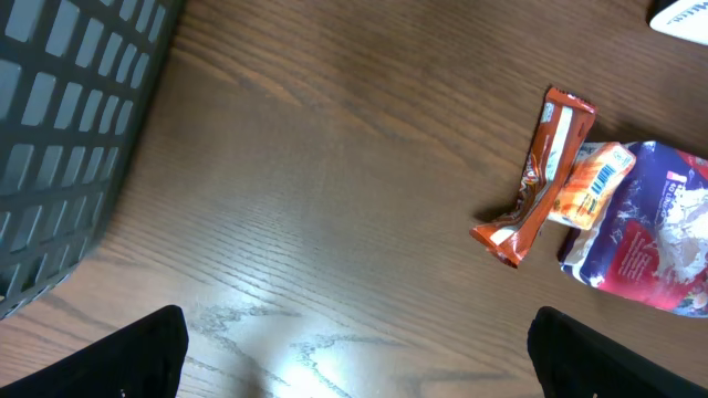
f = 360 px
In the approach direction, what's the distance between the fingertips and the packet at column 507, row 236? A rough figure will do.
0.20m
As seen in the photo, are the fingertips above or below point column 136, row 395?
above
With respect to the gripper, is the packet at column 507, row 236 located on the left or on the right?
right
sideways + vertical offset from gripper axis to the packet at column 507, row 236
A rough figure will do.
0.13m to the right; 0.09m down
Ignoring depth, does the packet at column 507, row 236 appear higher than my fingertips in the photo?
yes
